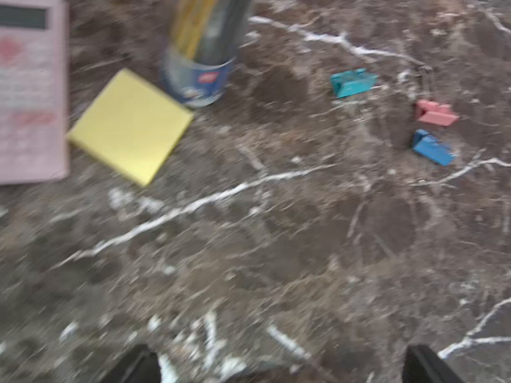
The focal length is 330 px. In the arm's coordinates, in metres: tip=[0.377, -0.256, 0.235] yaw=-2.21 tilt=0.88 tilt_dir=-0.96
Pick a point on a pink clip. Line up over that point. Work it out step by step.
Pink clip: pixel (435, 113)
Spot straight below the gripper: (187, 324)
Offset right in the image ≈ 0.284 m
Offset up in the image ≈ 0.231 m
Image right, in the arm's axes = (cos(yaw), sin(yaw)) = (cos(-2.21), sin(-2.21)) = (-0.597, -0.803)
Image up, in the arm's axes = (-sin(yaw), cos(yaw)) = (0.803, -0.597)
Move = offset right × image right + offset up × image up = 0.284 × (-0.597, -0.803) + 0.231 × (0.803, -0.597) = (0.016, -0.366) m
Target = tip + move = (0.377, -0.256) + (0.016, -0.366) = (0.393, -0.622) m
Distance to move = √(0.016² + (-0.366)²) = 0.366 m
Already lined up (within 0.02 m)? 0.366 ≥ 0.02, so no
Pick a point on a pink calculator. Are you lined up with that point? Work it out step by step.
Pink calculator: pixel (2, 115)
Spot straight below the gripper: (187, 324)
Offset right in the image ≈ -0.159 m
Offset up in the image ≈ 0.146 m
Image right, in the arm's axes = (cos(yaw), sin(yaw)) = (cos(-2.21), sin(-2.21)) = (-0.597, -0.803)
Image up, in the arm's axes = (-sin(yaw), cos(yaw)) = (0.803, -0.597)
Move = offset right × image right + offset up × image up = -0.159 × (-0.597, -0.803) + 0.146 × (0.803, -0.597) = (0.212, 0.041) m
Target = tip + move = (0.377, -0.256) + (0.212, 0.041) = (0.589, -0.215) m
Distance to move = √(0.212² + 0.041²) = 0.216 m
Lined up (within 0.02 m)? 0.216 ≥ 0.02, so no
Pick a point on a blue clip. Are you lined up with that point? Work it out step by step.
Blue clip: pixel (425, 144)
Spot straight below the gripper: (187, 324)
Offset right in the image ≈ 0.265 m
Offset up in the image ≈ 0.190 m
Image right, in the arm's axes = (cos(yaw), sin(yaw)) = (cos(-2.21), sin(-2.21)) = (-0.597, -0.803)
Image up, in the arm's axes = (-sin(yaw), cos(yaw)) = (0.803, -0.597)
Move = offset right × image right + offset up × image up = 0.265 × (-0.597, -0.803) + 0.190 × (0.803, -0.597) = (-0.006, -0.326) m
Target = tip + move = (0.377, -0.256) + (-0.006, -0.326) = (0.371, -0.582) m
Distance to move = √((-0.006)² + (-0.326)²) = 0.326 m
Lined up (within 0.02 m)? 0.326 ≥ 0.02, so no
